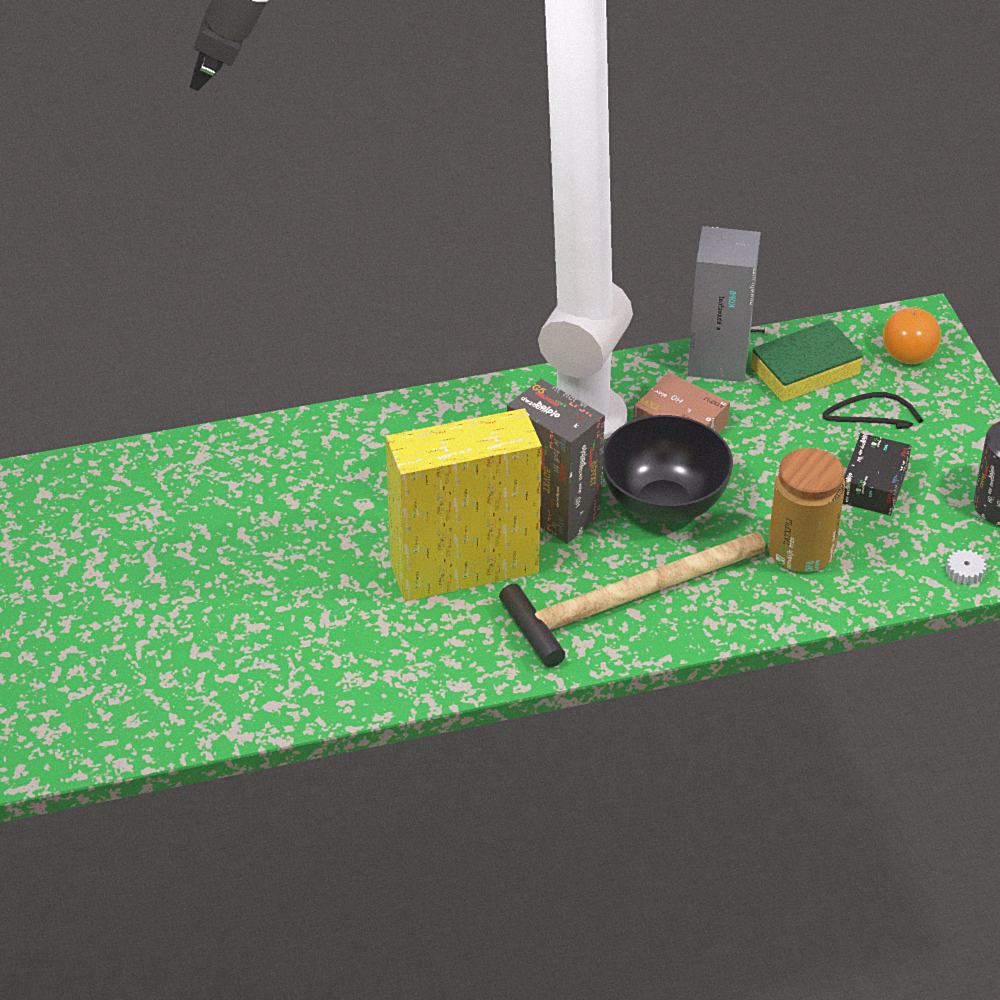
The depth of pixel (36,105) is 4.85m.
The camera's distance to the box at (464,503) comes out to 2.76m.
distance from the box at (464,503) to pixel (585,21) is roughly 0.53m
The camera's distance to pixel (617,160) is greater than its distance to pixel (8,549) by 1.85m.
The camera's distance to pixel (585,21) comes out to 2.61m.
